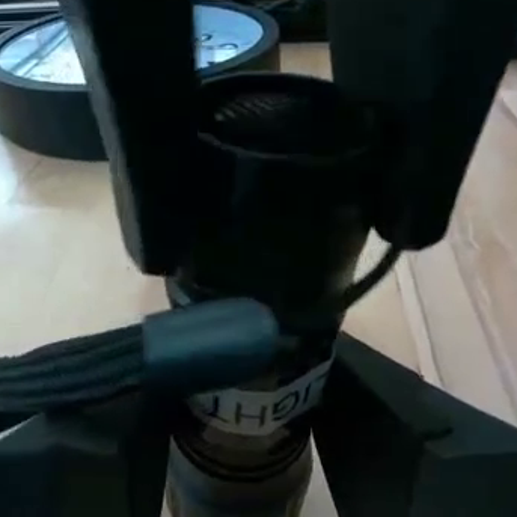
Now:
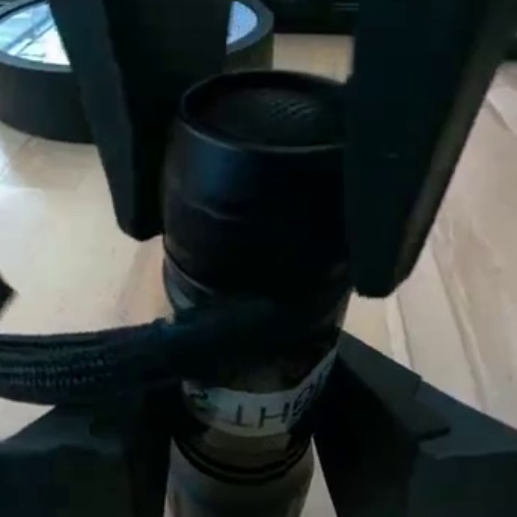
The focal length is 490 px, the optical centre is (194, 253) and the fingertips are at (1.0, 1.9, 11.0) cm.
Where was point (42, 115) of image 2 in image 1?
[54, 134]
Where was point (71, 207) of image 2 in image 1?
[86, 226]
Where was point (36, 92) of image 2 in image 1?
[47, 112]
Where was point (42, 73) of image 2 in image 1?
[50, 92]
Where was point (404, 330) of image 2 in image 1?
[429, 335]
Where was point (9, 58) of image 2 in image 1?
[18, 79]
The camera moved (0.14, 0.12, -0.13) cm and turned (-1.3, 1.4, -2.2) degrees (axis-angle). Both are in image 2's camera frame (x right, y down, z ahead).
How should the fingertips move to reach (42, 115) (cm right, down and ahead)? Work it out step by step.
Same point in image 1: (54, 134)
Lens distortion: small
Corrected for the turn = (54, 134) rotated by (1.3, -1.4, 2.2) degrees = (45, 116)
Shift in x = 45 − 42 = 3 px, too small to triangulate
Estimated depth ≈ 27.2 cm
Right of the camera = (x − centre x) × depth ÷ focal length = (42 − 194) × 27.2 ÷ 490 = -8.4 cm
Down from the camera = (y − centre y) × depth ÷ focal length = (115 − 253) × 27.2 ÷ 490 = -7.7 cm
Offset = (right, down, depth) − fingertips = (-8.4, -7.7, 27.2) − (1.0, 1.9, 11.0) = (-9.4, -9.6, 16.2) cm
If I closed now, would that point be between the fingertips? no
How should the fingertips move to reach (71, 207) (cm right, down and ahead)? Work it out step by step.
Same point in image 1: (86, 226)
Lens distortion: small
Corrected for the turn = (86, 226) rotated by (1.3, -1.4, 2.2) degrees = (75, 210)
Shift in x = 75 − 71 = 4 px, too small to triangulate
Estimated depth ≈ 22.4 cm
Right of the camera = (x − centre x) × depth ÷ focal length = (71 − 194) × 22.4 ÷ 490 = -5.6 cm
Down from the camera = (y − centre y) × depth ÷ focal length = (207 − 253) × 22.4 ÷ 490 = -2.1 cm
Offset = (right, down, depth) − fingertips = (-5.6, -2.1, 22.4) − (1.0, 1.9, 11.0) = (-6.6, -4.0, 11.4) cm
If I closed now, would that point be between the fingertips? no
